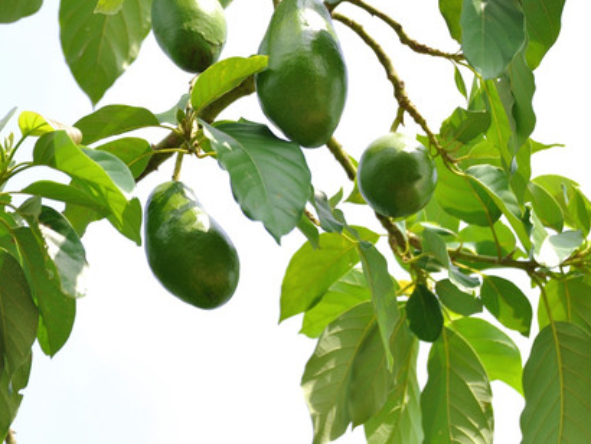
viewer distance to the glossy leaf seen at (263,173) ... 5 feet
